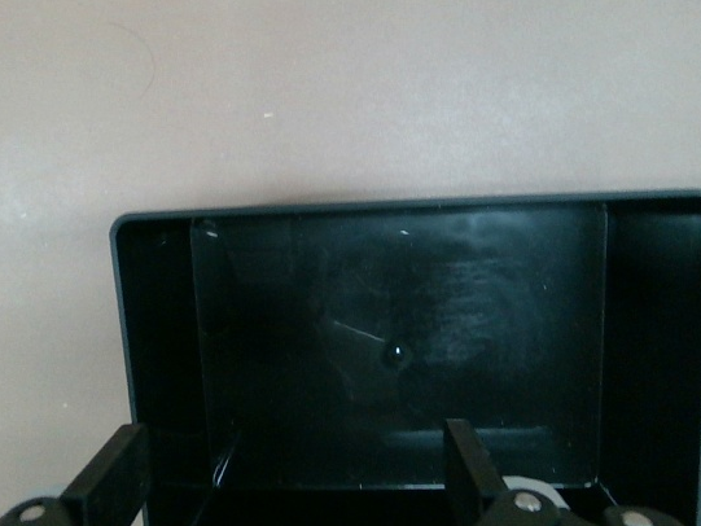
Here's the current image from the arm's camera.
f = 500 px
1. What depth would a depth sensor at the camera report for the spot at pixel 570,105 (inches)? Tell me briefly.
Depth: 13.7 inches.
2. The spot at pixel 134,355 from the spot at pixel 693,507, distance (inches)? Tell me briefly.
Roughly 12.6 inches in a straight line.
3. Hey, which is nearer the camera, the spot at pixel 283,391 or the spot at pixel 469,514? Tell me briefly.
It looks like the spot at pixel 469,514 is nearer.
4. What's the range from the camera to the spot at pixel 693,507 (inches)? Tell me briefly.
Roughly 11.1 inches.
